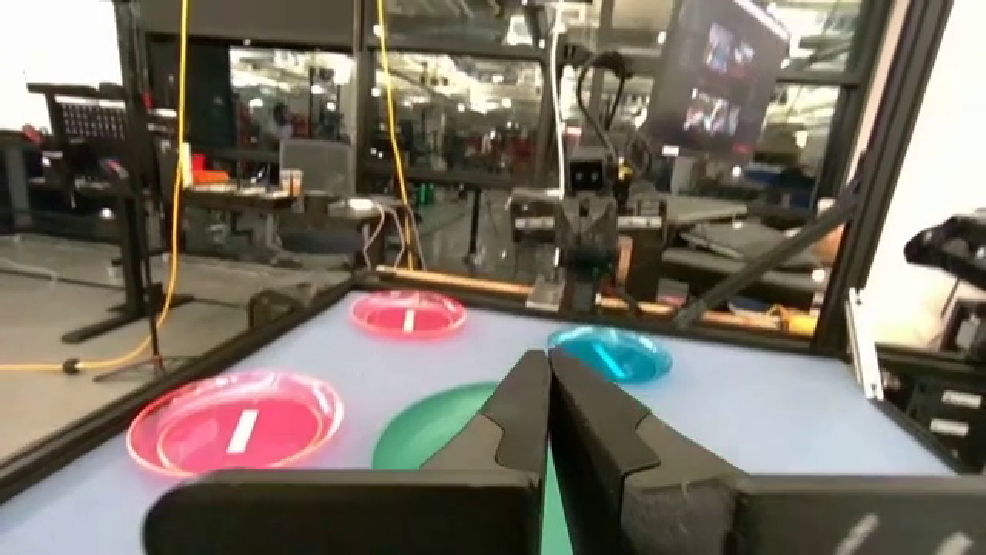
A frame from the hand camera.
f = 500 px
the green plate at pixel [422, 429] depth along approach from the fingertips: 25.9 cm
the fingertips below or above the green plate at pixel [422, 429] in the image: Above
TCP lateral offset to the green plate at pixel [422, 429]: Left by 7.4 cm
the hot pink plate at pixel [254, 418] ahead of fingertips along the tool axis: 26.0 cm
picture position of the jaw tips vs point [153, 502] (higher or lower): Higher
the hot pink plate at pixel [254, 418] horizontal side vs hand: Left
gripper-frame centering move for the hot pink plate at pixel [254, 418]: Left by 21.7 cm, down by 19.7 cm
